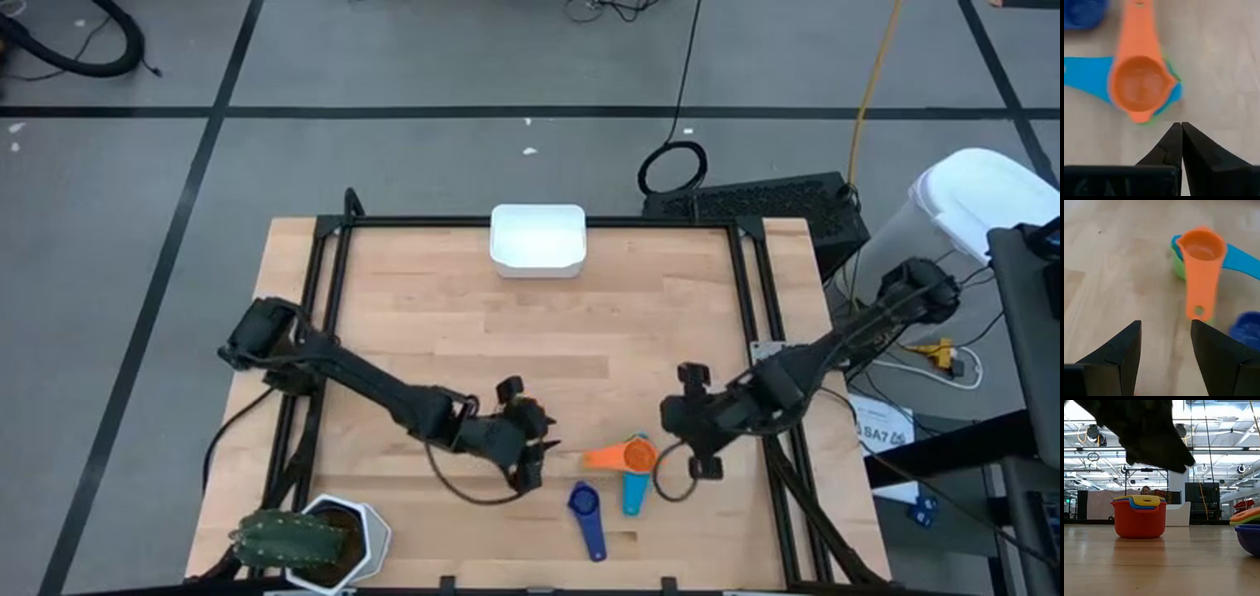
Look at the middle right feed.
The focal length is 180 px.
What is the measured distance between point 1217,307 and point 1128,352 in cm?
18.8

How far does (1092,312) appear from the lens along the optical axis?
218 millimetres

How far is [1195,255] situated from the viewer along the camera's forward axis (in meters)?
0.24

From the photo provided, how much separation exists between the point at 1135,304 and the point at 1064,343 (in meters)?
0.10

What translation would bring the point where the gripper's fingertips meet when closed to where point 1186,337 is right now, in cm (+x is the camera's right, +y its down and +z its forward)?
(2.5, 2.7, 10.0)

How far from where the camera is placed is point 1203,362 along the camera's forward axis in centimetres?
8.9

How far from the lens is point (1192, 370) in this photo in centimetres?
19.0

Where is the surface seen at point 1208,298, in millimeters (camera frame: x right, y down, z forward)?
(50, 1, 195)

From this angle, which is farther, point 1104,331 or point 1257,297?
point 1257,297

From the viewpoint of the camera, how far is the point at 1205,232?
0.24 meters

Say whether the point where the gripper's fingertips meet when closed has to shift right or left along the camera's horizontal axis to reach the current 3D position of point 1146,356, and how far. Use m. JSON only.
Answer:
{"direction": "left", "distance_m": 0.021}

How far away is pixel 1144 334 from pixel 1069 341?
87 mm

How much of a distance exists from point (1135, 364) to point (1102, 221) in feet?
1.02

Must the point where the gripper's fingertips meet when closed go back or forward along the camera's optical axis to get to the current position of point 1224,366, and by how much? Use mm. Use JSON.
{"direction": "back", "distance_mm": 40}

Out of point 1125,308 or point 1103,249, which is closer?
point 1125,308

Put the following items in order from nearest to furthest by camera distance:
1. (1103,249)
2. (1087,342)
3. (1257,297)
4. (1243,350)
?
(1243,350) < (1087,342) < (1257,297) < (1103,249)

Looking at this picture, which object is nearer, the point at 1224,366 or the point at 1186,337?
the point at 1224,366

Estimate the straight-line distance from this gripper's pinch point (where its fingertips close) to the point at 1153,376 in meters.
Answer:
0.10

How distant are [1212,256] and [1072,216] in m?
0.27

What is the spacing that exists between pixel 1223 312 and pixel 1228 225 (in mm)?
191

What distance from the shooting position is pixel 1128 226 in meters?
0.32

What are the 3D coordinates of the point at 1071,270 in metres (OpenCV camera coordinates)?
(-0.135, -0.041, 0.254)

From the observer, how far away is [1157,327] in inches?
8.43

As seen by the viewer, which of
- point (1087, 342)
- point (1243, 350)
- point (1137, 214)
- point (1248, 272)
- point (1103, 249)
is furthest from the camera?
point (1137, 214)

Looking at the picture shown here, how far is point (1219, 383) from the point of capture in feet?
0.24

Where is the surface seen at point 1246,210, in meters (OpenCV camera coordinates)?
(0.173, -0.179, 0.370)

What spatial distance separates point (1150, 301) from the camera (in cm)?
23.4
